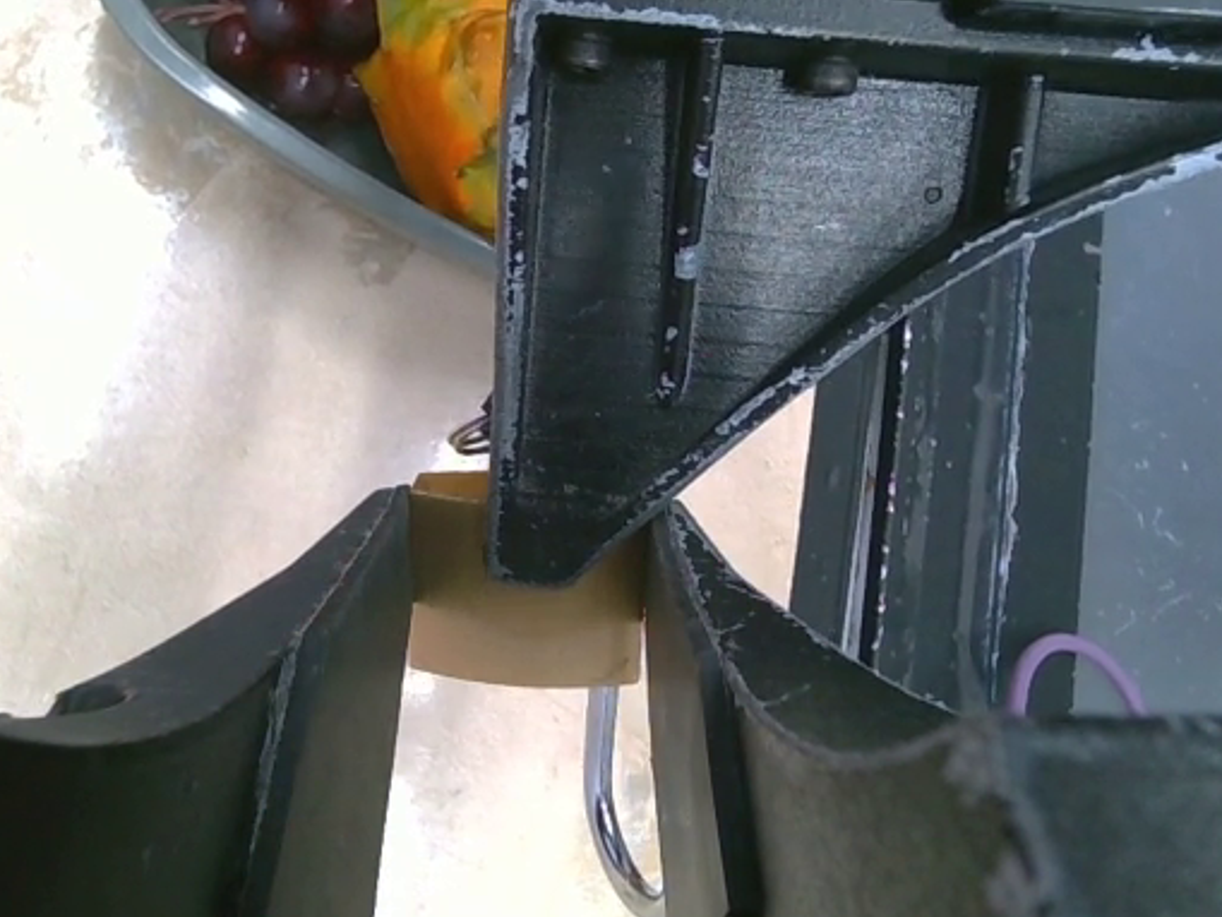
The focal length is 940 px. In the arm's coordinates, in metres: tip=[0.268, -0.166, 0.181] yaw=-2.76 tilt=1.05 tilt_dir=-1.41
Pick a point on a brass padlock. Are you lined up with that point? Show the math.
Brass padlock: pixel (493, 632)
Where the gripper would land if it went straight down: (361, 520)
Offset right in the picture: about -0.004 m
Offset up in the picture: about -0.018 m
Picture right, in the arm's axes = (cos(yaw), sin(yaw)) = (cos(-2.76), sin(-2.76)) = (-0.928, -0.372)
Picture up, in the arm's axes = (-sin(yaw), cos(yaw)) = (0.372, -0.928)
Move = offset right * picture right + offset up * picture up = -0.004 * (-0.928, -0.372) + (-0.018) * (0.372, -0.928) = (-0.003, 0.018) m
Target = tip + move = (0.268, -0.166) + (-0.003, 0.018) = (0.265, -0.148) m
Distance to move = sqrt((-0.003)^2 + 0.018^2) = 0.018 m
Lined up (within 0.02 m)? 0.018 < 0.02, so yes
